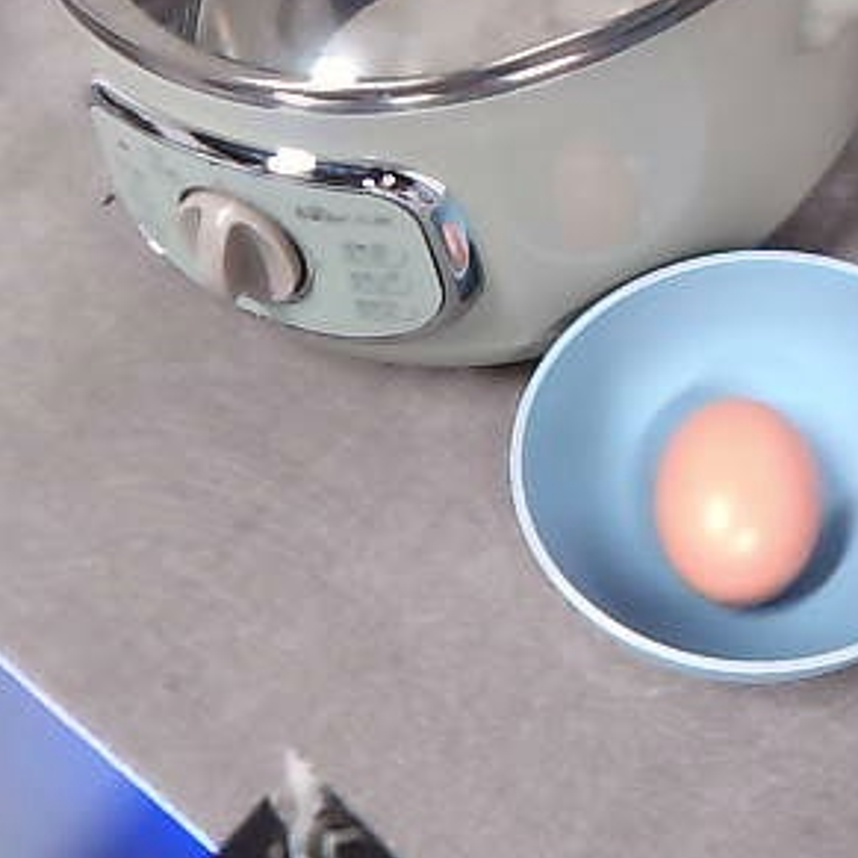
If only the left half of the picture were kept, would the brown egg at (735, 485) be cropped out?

yes

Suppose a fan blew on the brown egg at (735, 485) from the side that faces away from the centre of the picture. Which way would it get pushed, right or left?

left

